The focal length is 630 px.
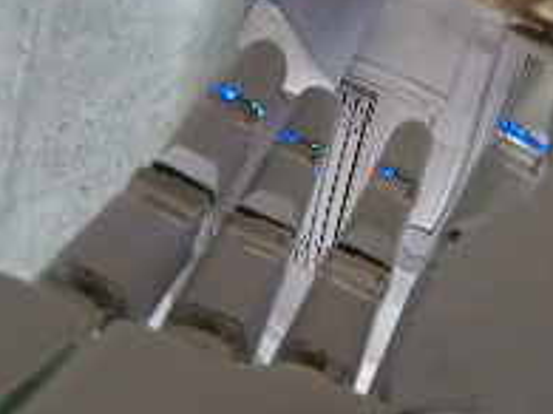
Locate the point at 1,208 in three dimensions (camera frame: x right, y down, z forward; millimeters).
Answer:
(-205, 2, 545)

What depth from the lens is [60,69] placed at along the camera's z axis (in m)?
0.524

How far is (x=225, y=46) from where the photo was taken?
0.699m

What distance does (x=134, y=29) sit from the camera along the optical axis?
56.9 centimetres

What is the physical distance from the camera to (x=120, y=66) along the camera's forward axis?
575 millimetres

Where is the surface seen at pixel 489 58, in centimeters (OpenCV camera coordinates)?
(17.8, -11.5, 50.3)

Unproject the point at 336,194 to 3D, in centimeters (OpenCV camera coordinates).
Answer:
(6.0, -1.1, 59.6)

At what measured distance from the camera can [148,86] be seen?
2.036ft

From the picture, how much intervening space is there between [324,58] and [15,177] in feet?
0.837

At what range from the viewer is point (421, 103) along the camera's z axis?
0.536 meters

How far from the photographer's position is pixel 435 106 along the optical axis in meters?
0.531

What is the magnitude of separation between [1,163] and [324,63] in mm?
254

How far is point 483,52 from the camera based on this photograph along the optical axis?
0.504 m

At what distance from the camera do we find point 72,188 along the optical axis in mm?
601
